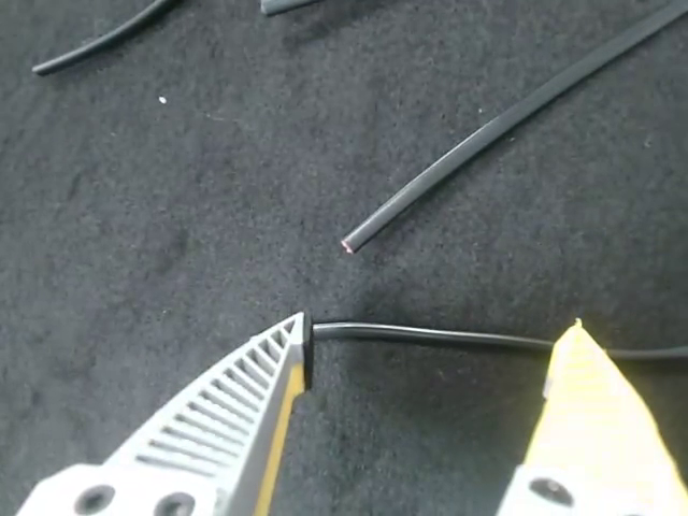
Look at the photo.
1. Measured from the camera, is point x=243, y=324 farther than point x=632, y=370? True or false?
true
2. Report the depth value at point x=524, y=358.
12.6 cm
3. How far from the camera would you say point x=659, y=206 is?
12.2 cm
4. Looking at this photo, what's the depth of point x=38, y=197?
16.0 cm
5. Depth reading at point x=667, y=363?
11.9 cm
6. How far does the camera sit from point x=165, y=202?
15.1 cm
7. Distance, point x=243, y=324 to point x=632, y=370?
10.2 cm
